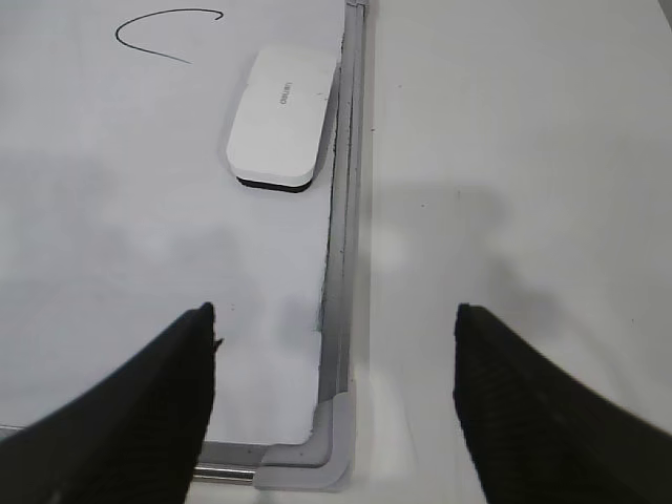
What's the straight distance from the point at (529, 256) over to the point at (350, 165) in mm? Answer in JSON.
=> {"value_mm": 145}
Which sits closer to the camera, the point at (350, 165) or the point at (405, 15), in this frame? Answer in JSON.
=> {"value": "point at (350, 165)"}
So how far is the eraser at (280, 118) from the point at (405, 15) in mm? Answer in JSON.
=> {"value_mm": 219}
